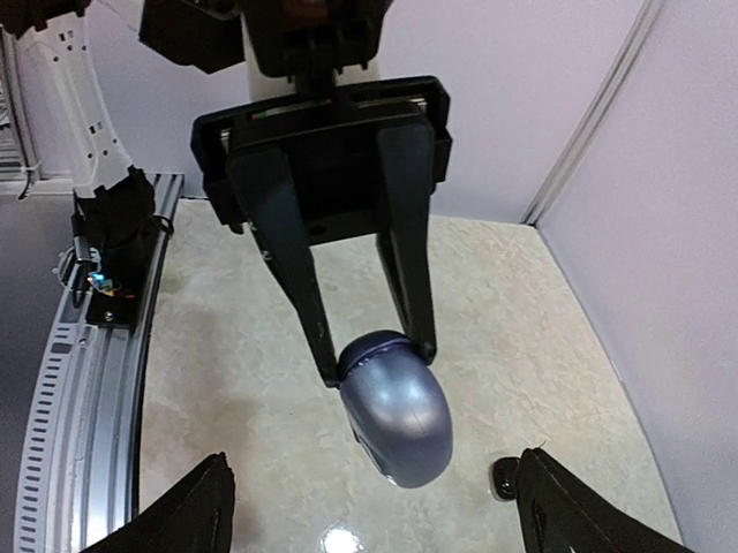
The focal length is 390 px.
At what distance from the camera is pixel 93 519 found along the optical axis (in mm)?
264

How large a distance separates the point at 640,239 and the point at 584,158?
0.709 ft

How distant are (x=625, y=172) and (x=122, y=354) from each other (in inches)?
32.45

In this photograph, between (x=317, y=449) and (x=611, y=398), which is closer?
(x=317, y=449)

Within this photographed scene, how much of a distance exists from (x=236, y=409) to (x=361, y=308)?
21.8cm

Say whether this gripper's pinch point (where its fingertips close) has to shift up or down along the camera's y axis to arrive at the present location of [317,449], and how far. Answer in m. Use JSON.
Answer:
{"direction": "down", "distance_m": 0.133}

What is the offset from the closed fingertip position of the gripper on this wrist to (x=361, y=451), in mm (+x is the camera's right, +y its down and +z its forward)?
(-11, 139, 307)

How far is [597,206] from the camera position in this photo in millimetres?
661

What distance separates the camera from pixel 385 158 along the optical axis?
0.124 m

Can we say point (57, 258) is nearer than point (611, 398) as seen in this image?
Yes

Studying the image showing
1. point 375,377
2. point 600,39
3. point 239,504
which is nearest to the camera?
point 375,377

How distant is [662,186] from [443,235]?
0.402 meters

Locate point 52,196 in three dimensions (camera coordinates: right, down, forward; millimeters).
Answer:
(-540, -134, 508)

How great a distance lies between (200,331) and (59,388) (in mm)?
191

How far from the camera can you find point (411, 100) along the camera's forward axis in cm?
14.3

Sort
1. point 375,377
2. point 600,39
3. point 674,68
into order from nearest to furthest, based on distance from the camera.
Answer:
point 375,377, point 674,68, point 600,39

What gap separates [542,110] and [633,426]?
580mm

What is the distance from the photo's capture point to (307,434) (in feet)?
1.303

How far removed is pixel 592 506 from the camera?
60 mm

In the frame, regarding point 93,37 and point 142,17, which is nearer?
point 142,17

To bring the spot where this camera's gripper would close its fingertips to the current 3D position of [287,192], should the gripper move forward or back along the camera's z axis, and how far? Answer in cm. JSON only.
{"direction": "forward", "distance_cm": 2.9}

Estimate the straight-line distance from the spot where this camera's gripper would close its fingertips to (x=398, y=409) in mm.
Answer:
20

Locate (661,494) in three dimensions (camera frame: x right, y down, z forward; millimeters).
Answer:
(450, 340, 427)

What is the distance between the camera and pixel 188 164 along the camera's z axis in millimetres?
613

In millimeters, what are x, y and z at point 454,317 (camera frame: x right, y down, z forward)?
(124, 62, 568)

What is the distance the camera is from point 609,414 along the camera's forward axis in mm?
513

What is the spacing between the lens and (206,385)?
1.319ft
